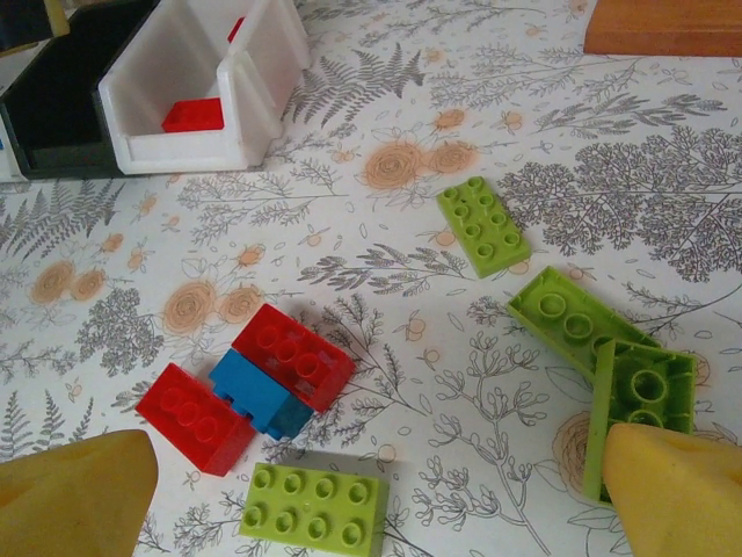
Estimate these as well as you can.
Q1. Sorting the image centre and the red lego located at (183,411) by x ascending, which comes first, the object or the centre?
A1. the object

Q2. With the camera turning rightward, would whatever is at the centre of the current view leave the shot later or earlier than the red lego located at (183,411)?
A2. later

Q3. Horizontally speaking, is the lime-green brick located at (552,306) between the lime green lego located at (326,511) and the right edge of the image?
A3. yes

